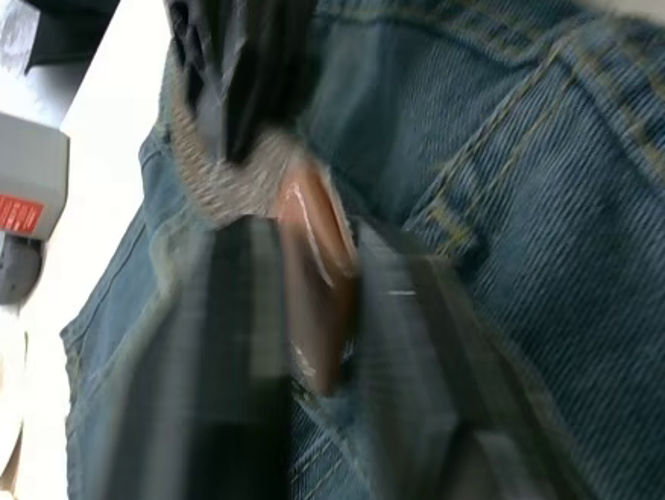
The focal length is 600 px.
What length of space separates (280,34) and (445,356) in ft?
0.26

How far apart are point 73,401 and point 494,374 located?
0.39m

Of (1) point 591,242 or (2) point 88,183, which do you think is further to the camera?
(2) point 88,183

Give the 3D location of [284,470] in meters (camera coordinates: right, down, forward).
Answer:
(-0.005, 0.023, 0.063)

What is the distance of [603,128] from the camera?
12.6 centimetres

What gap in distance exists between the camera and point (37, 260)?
1.936 ft

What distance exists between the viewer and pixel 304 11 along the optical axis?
4.85 inches

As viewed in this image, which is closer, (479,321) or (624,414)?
(479,321)

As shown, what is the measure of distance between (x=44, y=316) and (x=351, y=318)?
21.77 inches

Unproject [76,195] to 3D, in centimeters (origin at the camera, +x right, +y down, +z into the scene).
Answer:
(-23.7, -5.0, 53.4)

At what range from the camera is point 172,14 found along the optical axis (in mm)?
129

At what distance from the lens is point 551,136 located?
134mm

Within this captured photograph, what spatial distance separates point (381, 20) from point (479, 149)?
2.99 inches

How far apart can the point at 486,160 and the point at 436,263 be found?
0.07 meters

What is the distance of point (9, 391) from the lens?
55.3cm

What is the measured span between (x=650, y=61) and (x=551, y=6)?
0.04m

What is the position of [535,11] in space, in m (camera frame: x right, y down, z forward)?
(0.053, -0.063, 0.158)

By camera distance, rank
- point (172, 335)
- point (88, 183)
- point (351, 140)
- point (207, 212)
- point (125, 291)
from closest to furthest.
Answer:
point (172, 335) < point (207, 212) < point (351, 140) < point (125, 291) < point (88, 183)

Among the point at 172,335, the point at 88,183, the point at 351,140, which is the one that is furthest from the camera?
the point at 88,183

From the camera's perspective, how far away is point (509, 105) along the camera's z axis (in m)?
0.15

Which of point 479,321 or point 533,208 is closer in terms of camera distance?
point 479,321

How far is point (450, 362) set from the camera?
0.07 metres

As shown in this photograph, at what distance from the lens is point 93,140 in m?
0.53
